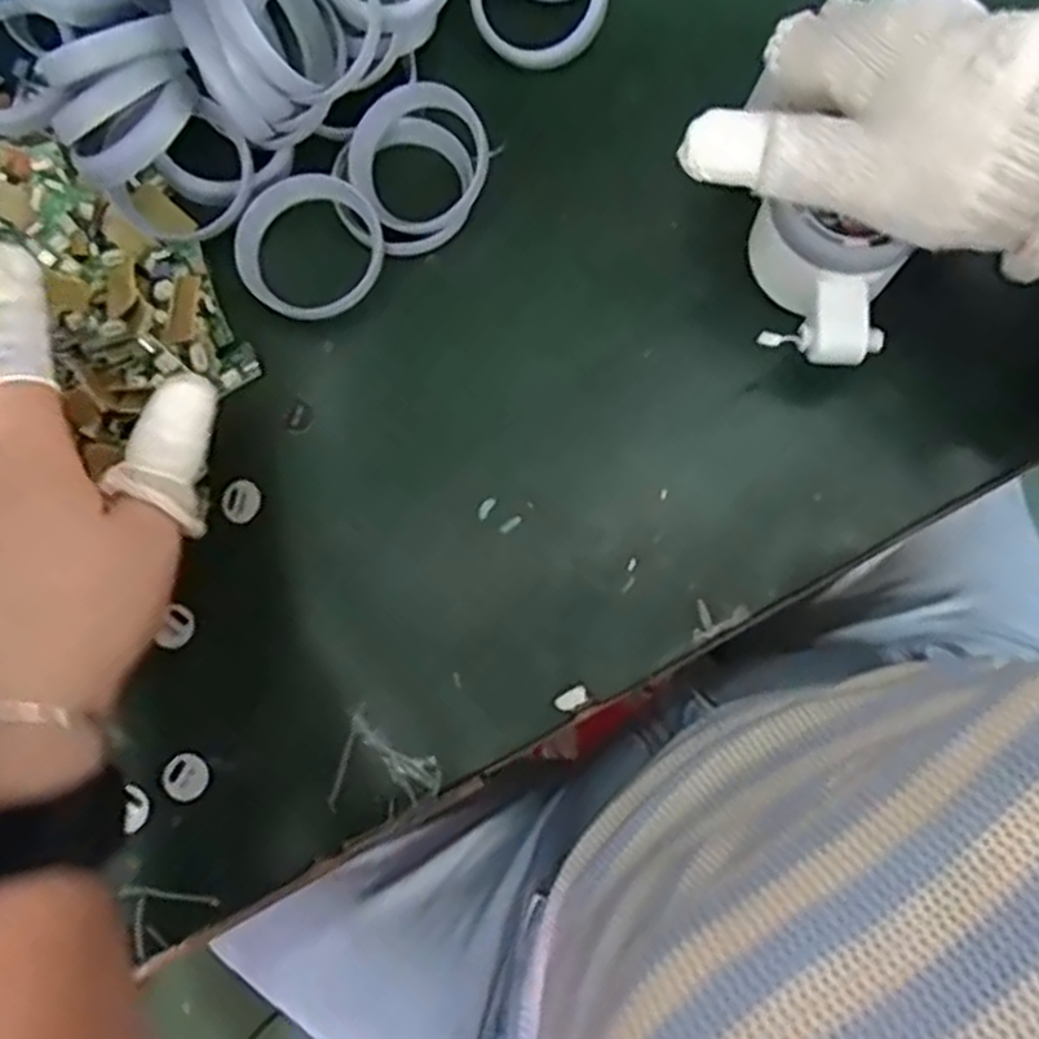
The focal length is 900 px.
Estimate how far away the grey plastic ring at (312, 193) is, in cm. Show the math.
Edges: (234, 247), (384, 247)
Real size ≈ 6.2 cm
Size in the image = 384 − 234 = 150 px
Distance from the camera = focal length × real size ÷ size in the image = 900 × 6.2 ÷ 150 = 37.2 cm
